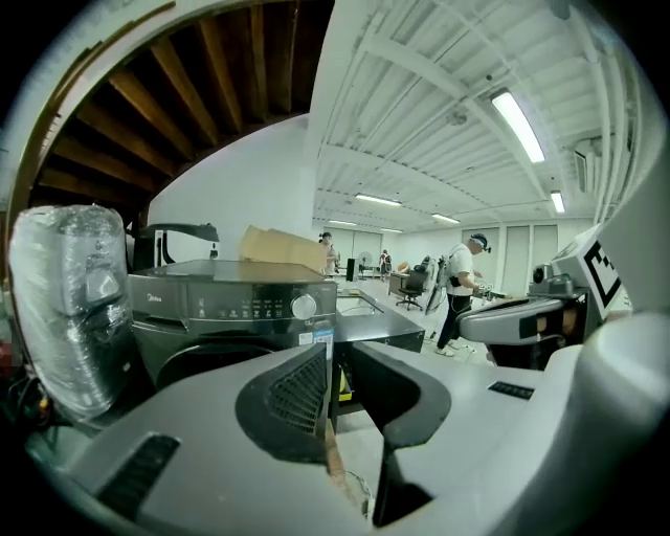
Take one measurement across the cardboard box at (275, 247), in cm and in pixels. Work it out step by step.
Physical size ≈ 55.7 cm
Opposite edges: (240, 241), (325, 256)
Apparent size = √((325 - 240)² + (256 - 241)²) = 86 px
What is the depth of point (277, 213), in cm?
148.1
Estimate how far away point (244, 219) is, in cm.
136.7
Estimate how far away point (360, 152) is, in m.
2.26
